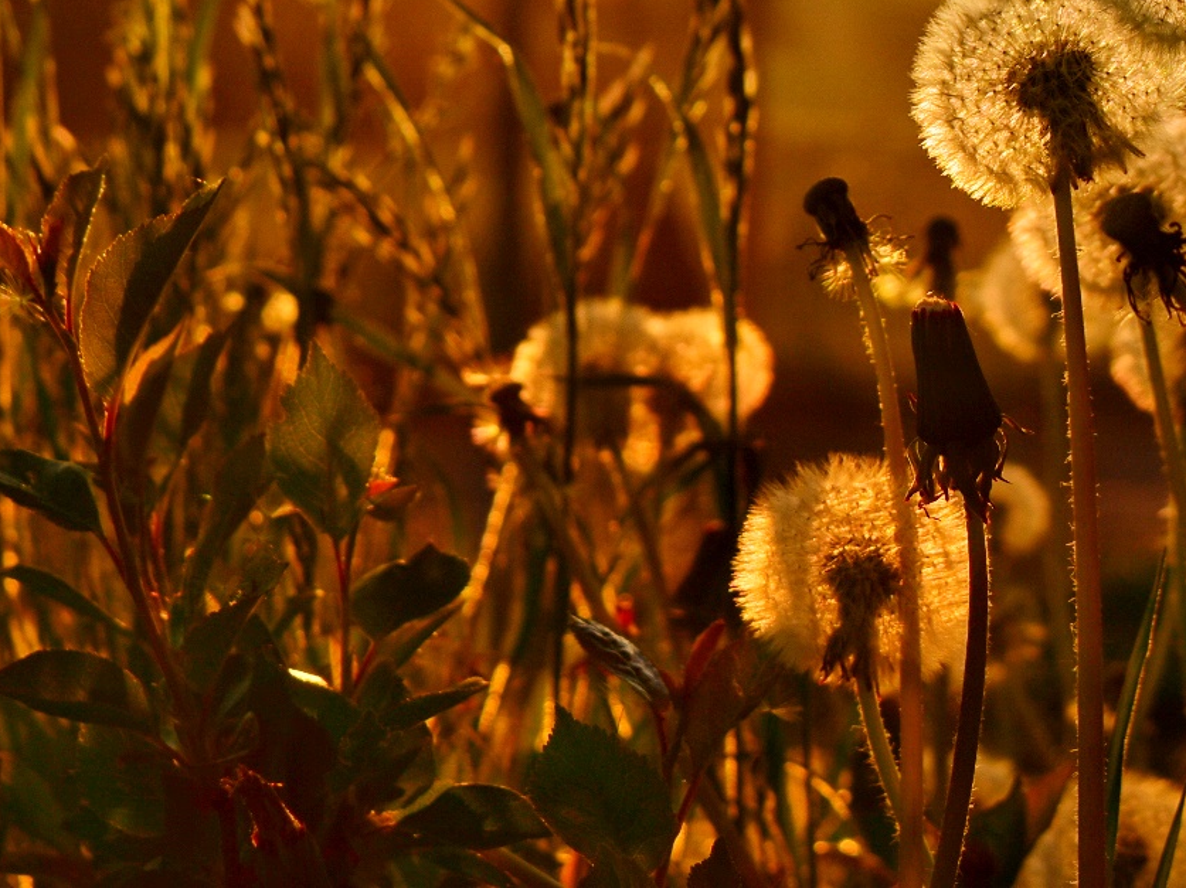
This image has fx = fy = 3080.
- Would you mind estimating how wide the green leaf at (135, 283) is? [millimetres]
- 11mm
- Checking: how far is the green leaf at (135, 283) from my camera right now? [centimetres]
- 42.8cm
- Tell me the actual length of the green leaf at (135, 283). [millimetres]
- 32mm
